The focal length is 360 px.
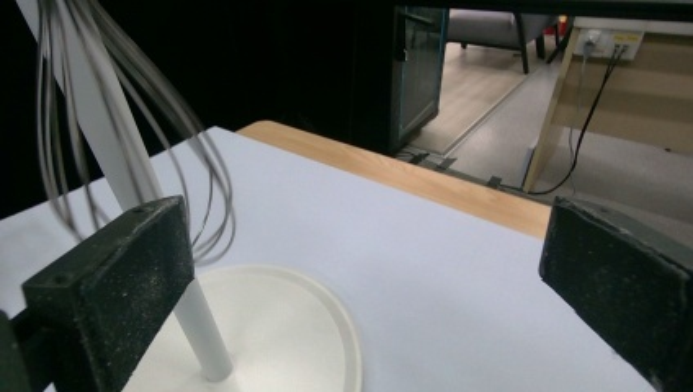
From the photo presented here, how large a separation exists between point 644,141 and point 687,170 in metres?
0.857

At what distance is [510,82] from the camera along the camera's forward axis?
280.5cm

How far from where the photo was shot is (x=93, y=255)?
0.062m

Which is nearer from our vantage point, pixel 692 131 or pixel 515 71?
pixel 692 131

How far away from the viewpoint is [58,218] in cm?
43.9

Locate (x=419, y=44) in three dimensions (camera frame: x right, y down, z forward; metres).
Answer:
(0.369, -0.757, 1.778)

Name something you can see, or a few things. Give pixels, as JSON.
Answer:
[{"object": "whisk wires", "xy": [123, 123]}]

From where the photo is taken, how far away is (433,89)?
2.218 metres

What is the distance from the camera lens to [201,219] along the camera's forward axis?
1.388ft

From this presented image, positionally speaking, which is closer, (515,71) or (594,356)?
(594,356)

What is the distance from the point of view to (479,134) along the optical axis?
2129 mm

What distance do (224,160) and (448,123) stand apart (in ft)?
6.512

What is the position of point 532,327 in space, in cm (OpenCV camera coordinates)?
(15.1, 10.7, 28.6)

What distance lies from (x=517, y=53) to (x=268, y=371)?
3934 millimetres

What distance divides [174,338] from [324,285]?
12.9 centimetres

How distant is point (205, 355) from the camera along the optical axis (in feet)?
0.778

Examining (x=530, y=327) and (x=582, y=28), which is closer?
(x=530, y=327)

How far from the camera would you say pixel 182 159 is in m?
0.544
